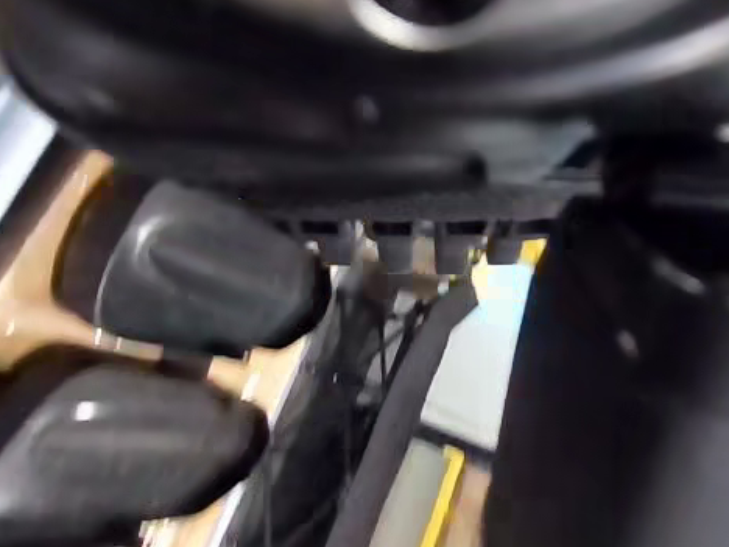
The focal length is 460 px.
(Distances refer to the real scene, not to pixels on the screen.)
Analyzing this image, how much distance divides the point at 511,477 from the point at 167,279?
0.370 meters

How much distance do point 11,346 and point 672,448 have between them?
1.264ft

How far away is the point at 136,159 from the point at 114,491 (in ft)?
1.366

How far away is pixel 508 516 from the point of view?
0.200ft

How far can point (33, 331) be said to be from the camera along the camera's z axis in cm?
33.7

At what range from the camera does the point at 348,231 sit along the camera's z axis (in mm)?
106

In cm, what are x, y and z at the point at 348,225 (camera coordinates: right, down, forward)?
(-0.3, -1.0, 10.3)

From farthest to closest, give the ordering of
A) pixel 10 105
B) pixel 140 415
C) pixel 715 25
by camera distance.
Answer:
1. pixel 140 415
2. pixel 10 105
3. pixel 715 25

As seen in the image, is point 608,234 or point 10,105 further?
point 10,105

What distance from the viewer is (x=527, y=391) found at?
5.8cm

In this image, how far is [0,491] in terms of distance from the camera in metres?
0.312

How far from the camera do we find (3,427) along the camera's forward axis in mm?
310

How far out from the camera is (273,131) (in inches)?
2.10

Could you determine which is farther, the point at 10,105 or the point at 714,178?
the point at 10,105

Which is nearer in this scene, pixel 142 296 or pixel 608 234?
pixel 608 234

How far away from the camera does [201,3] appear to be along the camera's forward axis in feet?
0.150

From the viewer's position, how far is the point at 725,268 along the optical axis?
0.038 metres

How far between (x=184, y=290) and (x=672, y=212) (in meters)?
0.402

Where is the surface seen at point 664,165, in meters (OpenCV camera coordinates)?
(0.031, -0.011, 0.045)

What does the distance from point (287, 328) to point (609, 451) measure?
51.6 centimetres

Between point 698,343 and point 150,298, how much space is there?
39.3 centimetres

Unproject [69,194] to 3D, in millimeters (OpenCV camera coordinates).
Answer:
(-184, -49, 327)

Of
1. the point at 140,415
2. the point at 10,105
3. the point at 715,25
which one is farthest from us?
the point at 140,415
